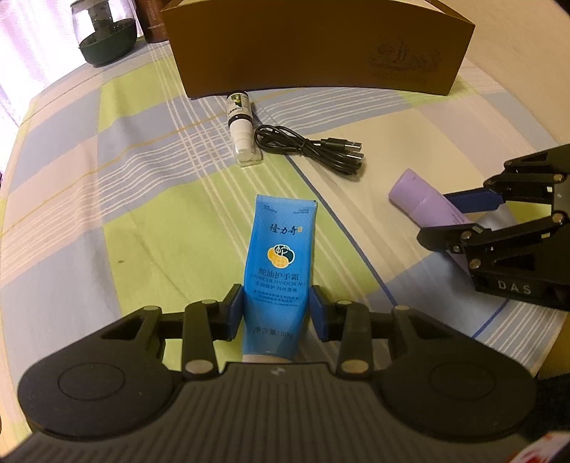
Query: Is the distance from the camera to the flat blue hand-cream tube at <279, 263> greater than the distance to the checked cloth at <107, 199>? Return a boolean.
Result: False
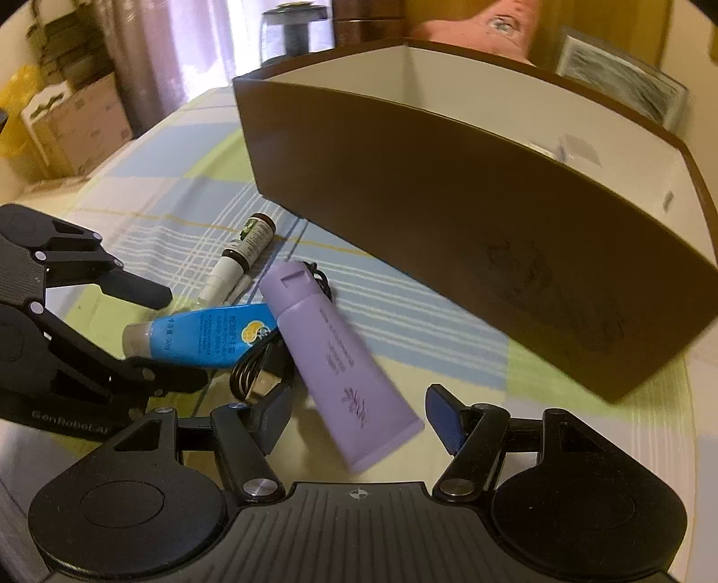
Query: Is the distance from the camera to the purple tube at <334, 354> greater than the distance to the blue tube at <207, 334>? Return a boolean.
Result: False
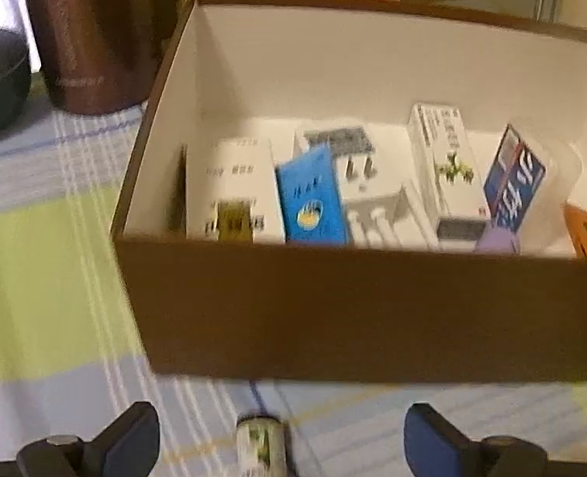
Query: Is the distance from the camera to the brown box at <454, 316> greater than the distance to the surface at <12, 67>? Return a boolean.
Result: False
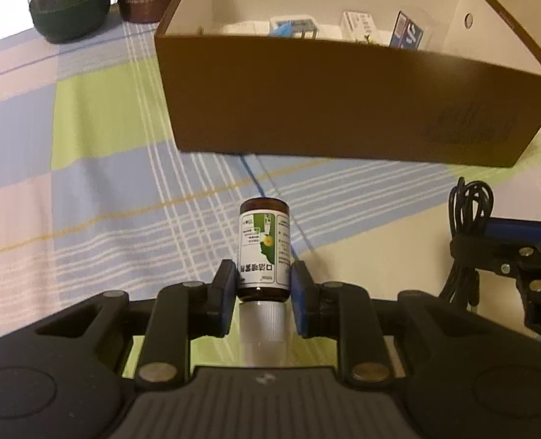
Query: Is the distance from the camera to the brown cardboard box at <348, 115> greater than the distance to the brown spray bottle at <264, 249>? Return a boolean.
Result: True
